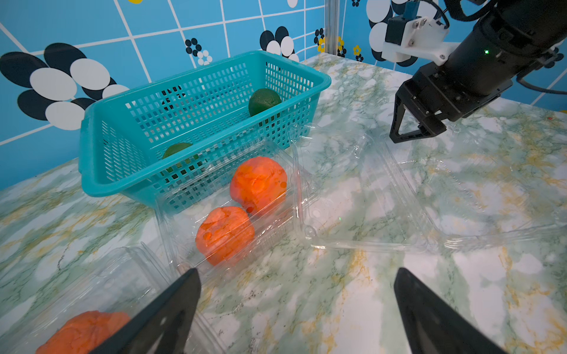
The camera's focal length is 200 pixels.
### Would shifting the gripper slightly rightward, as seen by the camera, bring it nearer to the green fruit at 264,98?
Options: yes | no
no

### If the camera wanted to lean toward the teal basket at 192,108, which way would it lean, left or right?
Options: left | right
left

